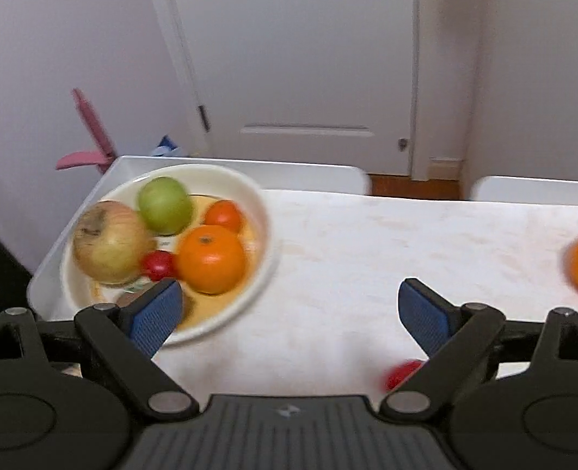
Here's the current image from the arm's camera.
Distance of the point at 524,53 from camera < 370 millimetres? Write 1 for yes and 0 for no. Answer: 0
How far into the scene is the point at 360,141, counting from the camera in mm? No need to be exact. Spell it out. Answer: one thousand three hundred eighty-two millimetres
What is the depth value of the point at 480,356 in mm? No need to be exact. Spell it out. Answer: seventy-two millimetres
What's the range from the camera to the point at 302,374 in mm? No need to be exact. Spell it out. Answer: two hundred eighty-three millimetres
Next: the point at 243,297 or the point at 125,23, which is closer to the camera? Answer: the point at 243,297
